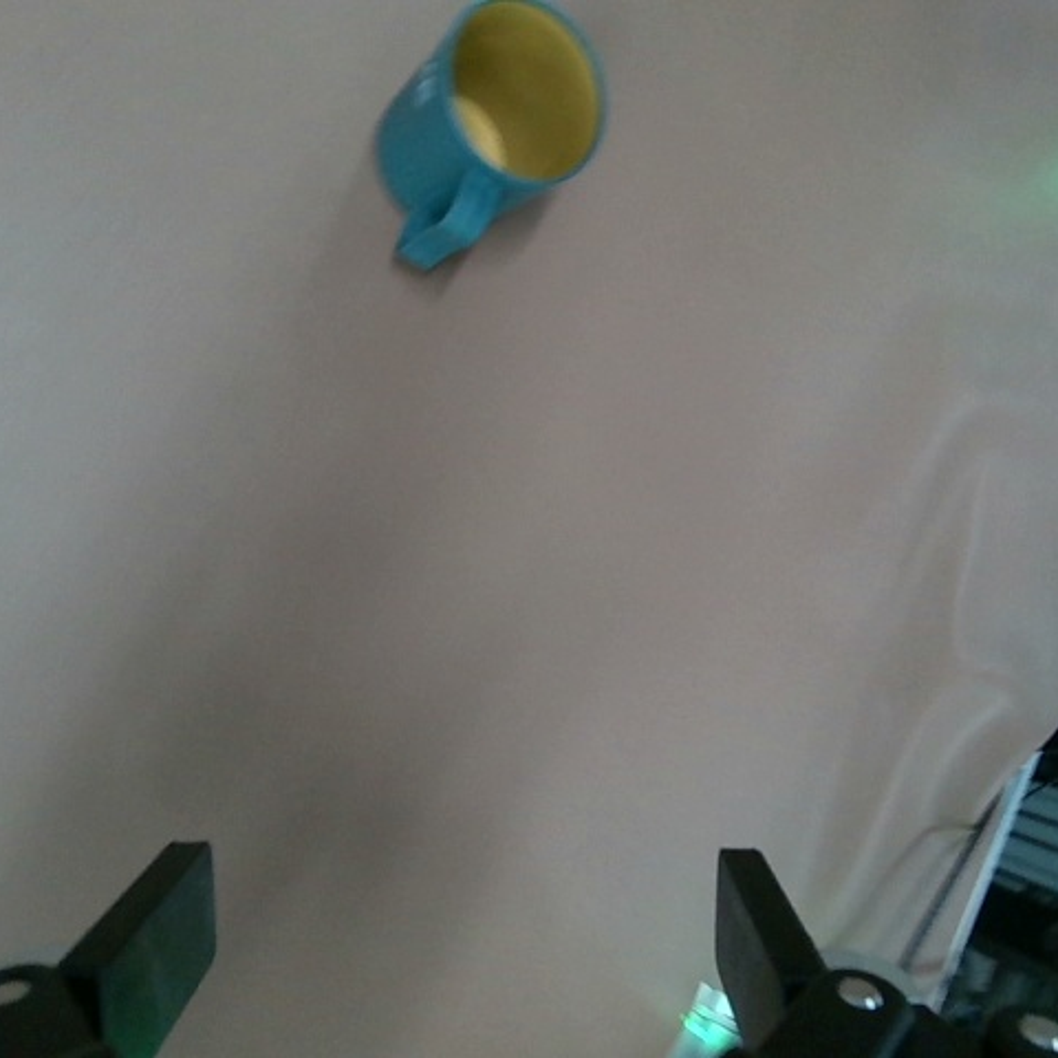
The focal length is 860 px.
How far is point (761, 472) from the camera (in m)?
0.578
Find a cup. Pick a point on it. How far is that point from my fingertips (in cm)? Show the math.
Where the fingertips would meet: at (469, 860), depth: about 16.4 cm
Cup: at (494, 122), depth: about 43.5 cm
Forward = object depth - fingertip depth = 43.5 - 16.4 = 27.1 cm
Right of the fingertips: about -0.4 cm
Down from the fingertips: about -27.5 cm
Straight-line distance = sqrt(forward^2 + right^2 + down^2) = sqrt(27.1^2 + (-0.4)^2 + (-27.5)^2) = 38.6 cm
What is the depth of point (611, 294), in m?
0.511
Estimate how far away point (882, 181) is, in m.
0.626
